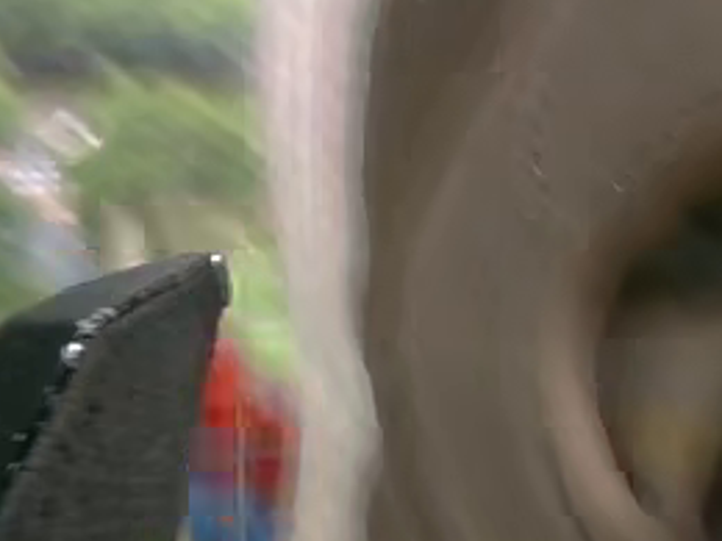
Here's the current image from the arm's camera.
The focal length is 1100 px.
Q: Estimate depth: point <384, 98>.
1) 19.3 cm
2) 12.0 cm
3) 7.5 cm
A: 2) 12.0 cm
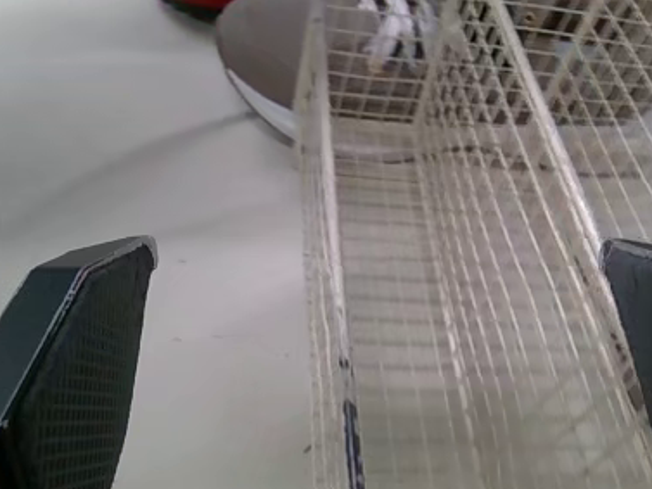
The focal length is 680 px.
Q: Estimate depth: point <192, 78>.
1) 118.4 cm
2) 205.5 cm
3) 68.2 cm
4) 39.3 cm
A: 4) 39.3 cm
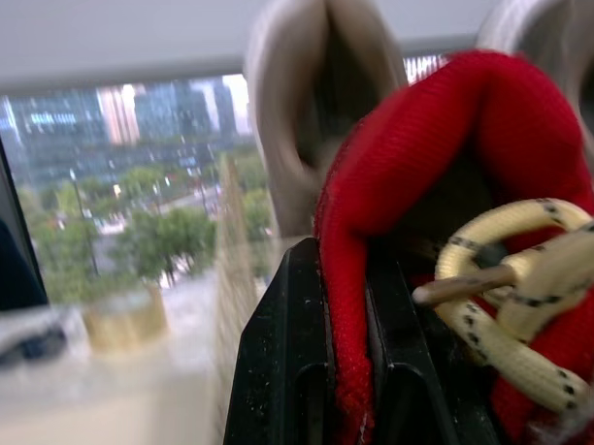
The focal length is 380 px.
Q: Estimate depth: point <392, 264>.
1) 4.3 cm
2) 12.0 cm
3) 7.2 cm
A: 3) 7.2 cm
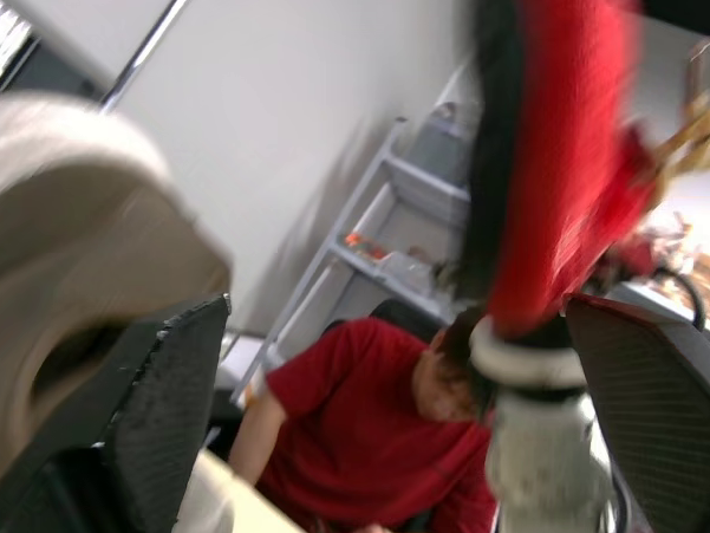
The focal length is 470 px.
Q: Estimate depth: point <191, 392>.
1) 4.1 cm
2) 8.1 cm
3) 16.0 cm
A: 2) 8.1 cm
